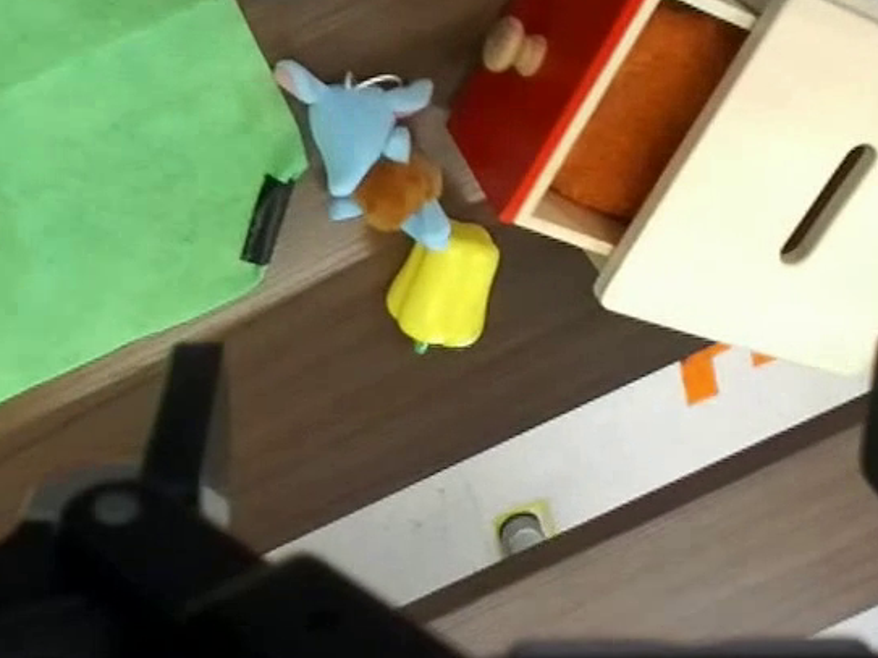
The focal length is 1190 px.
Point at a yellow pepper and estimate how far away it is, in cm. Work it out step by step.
Pixel: (437, 301)
Opposite edges: (428, 343), (455, 221)
Size in pixels = sqrt((455 - 428)**2 + (343 - 221)**2) = 125 px
Real size ~ 6.1 cm
Depth = focal length * real size / size in pixels = 1190 * 6.1 / 125 = 58.1 cm
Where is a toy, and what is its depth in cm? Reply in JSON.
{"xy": [379, 175], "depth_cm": 53.5}
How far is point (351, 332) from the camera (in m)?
0.61
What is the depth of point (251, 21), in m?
0.51
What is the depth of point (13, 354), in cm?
57.7
